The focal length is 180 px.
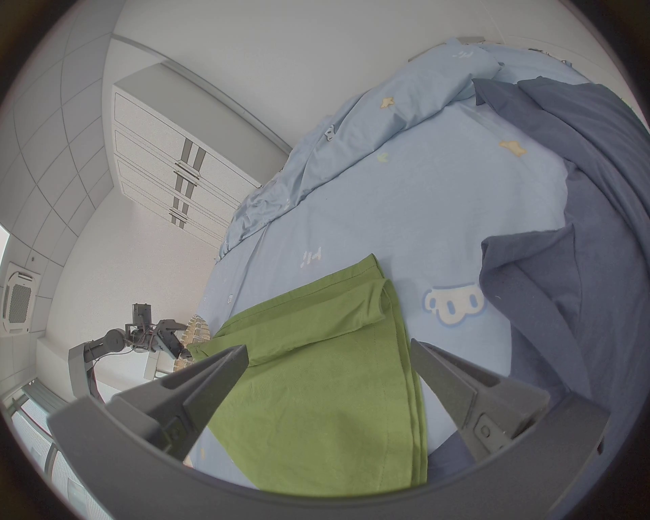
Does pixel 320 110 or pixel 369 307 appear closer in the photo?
pixel 369 307

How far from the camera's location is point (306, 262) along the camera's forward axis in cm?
30.6

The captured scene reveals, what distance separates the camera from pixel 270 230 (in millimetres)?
556

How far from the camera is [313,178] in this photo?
0.432m

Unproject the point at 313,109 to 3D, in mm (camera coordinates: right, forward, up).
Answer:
(-79, 1058, 1130)

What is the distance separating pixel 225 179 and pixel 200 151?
0.911ft

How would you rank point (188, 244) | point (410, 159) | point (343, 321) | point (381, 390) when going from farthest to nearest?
point (188, 244) > point (410, 159) > point (343, 321) > point (381, 390)

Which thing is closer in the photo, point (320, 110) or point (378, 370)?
point (378, 370)

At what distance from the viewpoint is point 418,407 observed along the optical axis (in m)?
0.100

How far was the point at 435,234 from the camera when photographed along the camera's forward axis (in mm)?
161

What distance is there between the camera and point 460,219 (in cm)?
14.6

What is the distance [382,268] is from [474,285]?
9.6cm

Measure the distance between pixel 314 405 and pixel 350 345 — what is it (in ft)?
0.256

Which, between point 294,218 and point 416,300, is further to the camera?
point 294,218

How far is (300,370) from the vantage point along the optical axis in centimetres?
18.1

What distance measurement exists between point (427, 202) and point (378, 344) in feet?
0.545

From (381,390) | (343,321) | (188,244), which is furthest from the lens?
(188,244)

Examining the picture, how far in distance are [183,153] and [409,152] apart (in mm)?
1501

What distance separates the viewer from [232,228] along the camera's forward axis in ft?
2.806

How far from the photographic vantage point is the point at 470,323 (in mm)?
106

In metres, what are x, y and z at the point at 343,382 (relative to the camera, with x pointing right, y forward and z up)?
(0.018, 0.150, -0.119)

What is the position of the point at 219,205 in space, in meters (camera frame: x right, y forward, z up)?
(-0.964, 1.435, 0.506)
